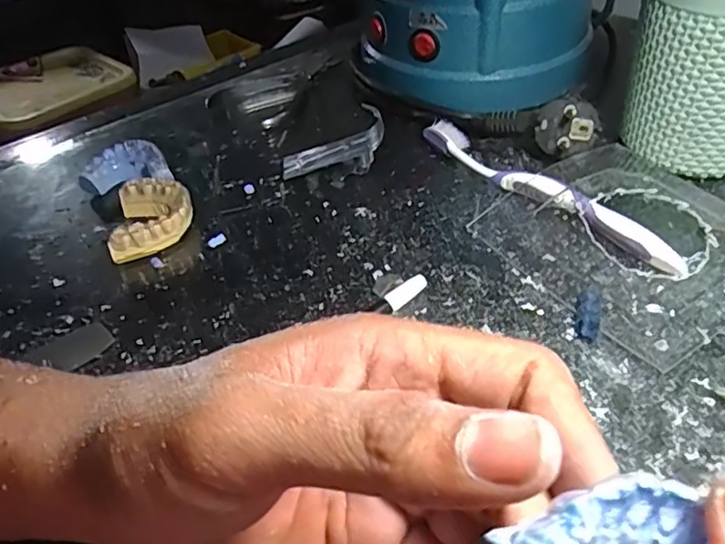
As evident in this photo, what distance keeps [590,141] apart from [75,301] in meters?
0.308

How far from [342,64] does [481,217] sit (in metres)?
0.232

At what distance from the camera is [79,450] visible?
149mm

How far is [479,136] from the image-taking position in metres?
0.410

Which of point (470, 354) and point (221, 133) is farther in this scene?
point (221, 133)

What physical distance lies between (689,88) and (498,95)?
0.124 metres

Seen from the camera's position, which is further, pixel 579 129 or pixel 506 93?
pixel 506 93

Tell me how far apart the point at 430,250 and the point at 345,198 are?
0.229 feet

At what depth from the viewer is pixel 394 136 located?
1.378ft

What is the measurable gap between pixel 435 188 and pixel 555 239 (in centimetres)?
8.5

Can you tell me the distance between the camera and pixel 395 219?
348 mm

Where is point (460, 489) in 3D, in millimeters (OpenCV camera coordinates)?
(17, 38, 105)

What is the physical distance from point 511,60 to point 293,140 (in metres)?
0.159

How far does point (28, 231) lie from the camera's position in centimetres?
36.2

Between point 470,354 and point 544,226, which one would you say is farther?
point 544,226

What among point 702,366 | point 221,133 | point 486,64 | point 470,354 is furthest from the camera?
point 221,133

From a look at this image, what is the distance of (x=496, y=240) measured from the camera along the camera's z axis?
0.324 m

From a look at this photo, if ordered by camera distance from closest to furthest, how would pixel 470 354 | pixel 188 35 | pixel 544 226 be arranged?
pixel 470 354
pixel 544 226
pixel 188 35

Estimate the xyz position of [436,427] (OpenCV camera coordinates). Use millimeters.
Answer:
(14, 29, 111)

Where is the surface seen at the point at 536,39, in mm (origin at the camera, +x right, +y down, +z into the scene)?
(115, -154, 394)

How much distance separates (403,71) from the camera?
0.424 metres

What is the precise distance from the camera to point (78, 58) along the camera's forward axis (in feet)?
2.567

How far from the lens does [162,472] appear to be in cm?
12.5
